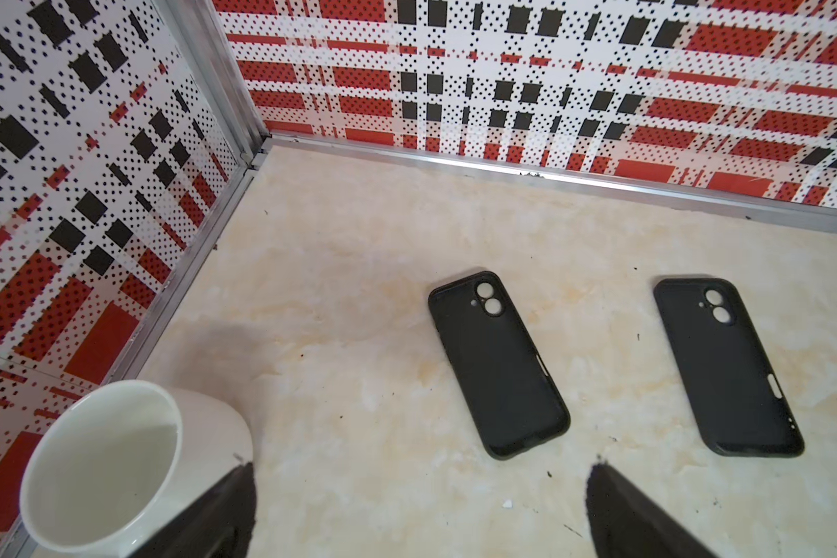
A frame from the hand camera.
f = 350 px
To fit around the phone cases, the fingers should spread 3.0 in.
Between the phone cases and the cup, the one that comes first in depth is the cup.
